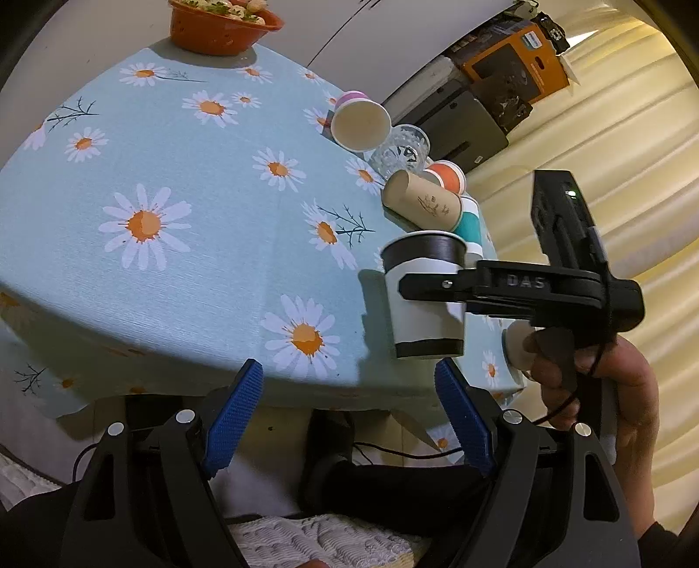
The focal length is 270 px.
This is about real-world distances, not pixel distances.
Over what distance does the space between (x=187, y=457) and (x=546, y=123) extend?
1.604 m

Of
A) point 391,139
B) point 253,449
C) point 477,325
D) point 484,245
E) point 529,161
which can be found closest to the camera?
point 391,139

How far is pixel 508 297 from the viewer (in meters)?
0.127

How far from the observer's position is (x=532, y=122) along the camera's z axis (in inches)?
37.66

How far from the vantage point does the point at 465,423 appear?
0.271 ft

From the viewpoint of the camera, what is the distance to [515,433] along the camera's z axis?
0.064m

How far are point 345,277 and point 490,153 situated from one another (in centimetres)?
133.7

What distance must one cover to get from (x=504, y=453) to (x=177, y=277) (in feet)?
0.581

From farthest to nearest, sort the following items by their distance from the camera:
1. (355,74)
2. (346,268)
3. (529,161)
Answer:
(355,74), (529,161), (346,268)

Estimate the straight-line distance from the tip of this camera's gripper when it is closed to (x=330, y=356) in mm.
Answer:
59

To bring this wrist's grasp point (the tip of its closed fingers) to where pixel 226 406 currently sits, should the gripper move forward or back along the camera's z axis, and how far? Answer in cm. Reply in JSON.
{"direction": "back", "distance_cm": 5.0}

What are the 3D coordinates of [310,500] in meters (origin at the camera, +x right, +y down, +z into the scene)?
(-0.086, 0.443, 0.445)

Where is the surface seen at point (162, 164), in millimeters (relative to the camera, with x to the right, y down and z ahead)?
(-140, -95, 147)

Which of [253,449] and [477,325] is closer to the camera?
[477,325]

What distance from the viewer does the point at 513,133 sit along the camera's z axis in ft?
3.433

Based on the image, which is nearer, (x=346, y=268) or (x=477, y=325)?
(x=346, y=268)

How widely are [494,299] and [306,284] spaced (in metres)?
0.130

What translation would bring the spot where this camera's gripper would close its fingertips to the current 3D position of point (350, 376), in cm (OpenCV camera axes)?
(0.0, 2.7, 6.1)

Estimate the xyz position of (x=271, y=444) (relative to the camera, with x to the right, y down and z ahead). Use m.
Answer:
(-0.173, 0.327, 0.500)

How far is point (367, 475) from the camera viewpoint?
1.346ft

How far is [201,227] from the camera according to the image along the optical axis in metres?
0.157

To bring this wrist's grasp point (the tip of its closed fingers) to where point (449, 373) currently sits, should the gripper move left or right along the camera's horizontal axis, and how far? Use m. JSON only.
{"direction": "right", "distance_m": 0.040}

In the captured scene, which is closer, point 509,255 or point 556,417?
point 556,417

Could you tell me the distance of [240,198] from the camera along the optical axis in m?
0.187

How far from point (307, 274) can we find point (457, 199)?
23.4 centimetres

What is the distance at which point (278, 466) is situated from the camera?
19.14 inches

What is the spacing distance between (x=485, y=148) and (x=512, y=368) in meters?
1.157
